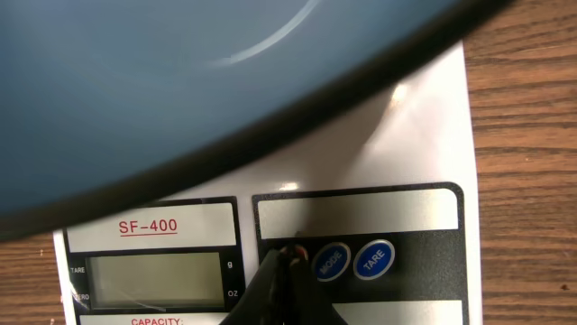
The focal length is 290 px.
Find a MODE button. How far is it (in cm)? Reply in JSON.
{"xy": [331, 262], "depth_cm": 9.8}
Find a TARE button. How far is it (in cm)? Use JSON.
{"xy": [373, 258], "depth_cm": 9.7}
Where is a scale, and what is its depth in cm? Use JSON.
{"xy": [424, 135], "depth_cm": 9.4}
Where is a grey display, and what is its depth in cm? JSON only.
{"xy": [154, 277], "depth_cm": 10.6}
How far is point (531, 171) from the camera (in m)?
0.110
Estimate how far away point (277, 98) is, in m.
0.105
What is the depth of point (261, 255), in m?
0.101
